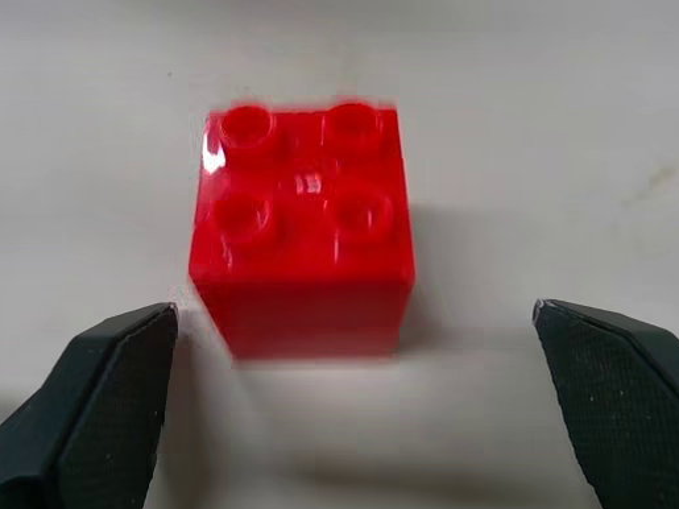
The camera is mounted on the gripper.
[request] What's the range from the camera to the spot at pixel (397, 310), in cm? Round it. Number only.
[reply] 8
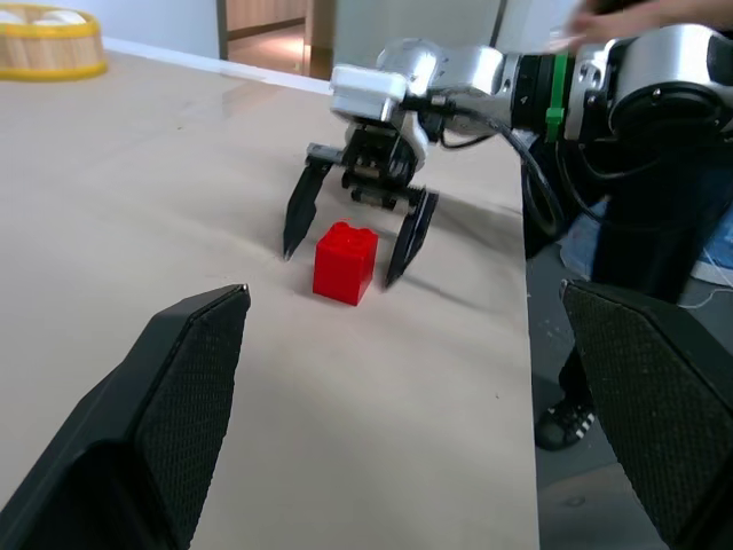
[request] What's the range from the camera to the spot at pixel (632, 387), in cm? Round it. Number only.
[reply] 8
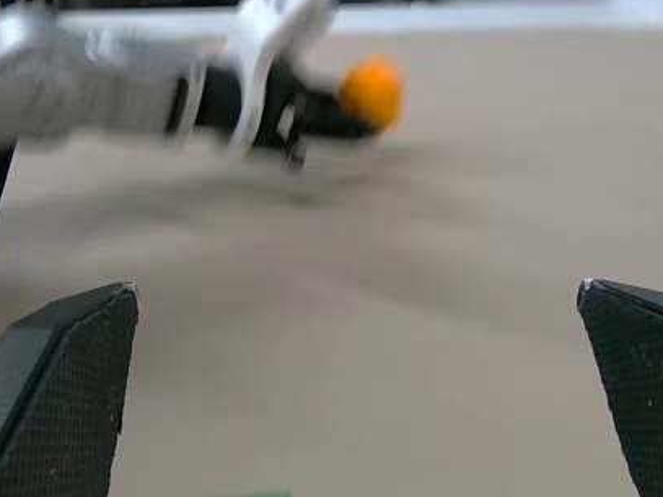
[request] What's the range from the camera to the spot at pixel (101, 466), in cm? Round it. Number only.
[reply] 8
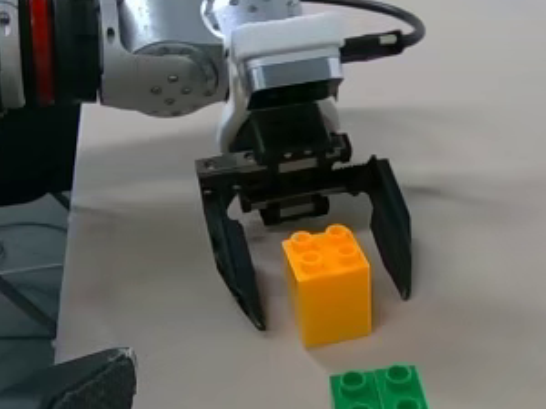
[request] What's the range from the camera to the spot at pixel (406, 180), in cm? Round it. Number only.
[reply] 41
